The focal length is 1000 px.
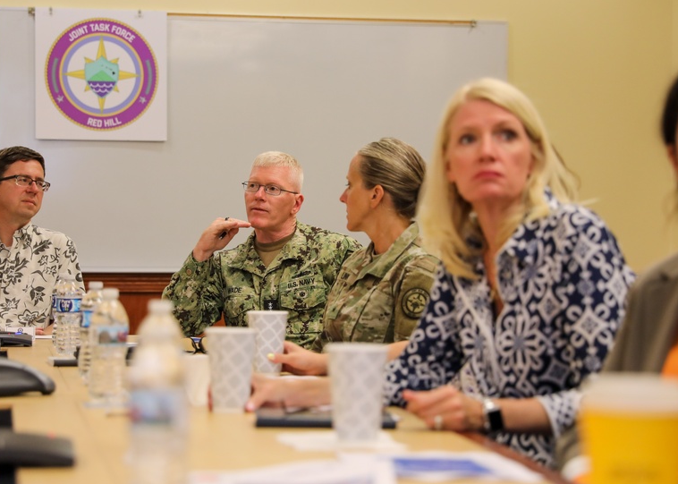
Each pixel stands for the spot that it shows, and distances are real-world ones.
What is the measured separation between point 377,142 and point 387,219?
29cm

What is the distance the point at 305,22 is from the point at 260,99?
1.54ft

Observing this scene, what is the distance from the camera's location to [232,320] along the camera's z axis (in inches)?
146

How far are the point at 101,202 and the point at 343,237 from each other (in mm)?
1813

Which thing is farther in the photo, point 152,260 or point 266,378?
point 152,260

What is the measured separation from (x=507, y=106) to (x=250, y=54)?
138 inches

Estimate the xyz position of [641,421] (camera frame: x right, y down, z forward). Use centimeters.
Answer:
(22, 13, 73)

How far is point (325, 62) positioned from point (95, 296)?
3111mm

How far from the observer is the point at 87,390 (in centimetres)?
204

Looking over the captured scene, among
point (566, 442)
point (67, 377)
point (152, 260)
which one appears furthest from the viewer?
point (152, 260)

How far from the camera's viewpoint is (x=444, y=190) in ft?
6.84

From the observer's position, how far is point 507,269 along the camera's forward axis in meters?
1.85

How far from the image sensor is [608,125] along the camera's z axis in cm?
546

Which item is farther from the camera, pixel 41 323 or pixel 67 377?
pixel 41 323

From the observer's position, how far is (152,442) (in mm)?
897

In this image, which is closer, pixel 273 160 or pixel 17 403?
pixel 17 403

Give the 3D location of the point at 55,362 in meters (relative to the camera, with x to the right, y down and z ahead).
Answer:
(-0.72, 0.31, 2.53)

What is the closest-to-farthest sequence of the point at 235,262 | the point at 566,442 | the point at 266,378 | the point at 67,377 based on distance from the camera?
the point at 566,442 → the point at 266,378 → the point at 67,377 → the point at 235,262

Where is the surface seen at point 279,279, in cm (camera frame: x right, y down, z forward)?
(-22, 14, 369)

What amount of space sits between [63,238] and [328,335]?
1.79m

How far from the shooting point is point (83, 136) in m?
5.13

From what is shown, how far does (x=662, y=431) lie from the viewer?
727mm

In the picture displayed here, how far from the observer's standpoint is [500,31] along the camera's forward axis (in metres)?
5.38
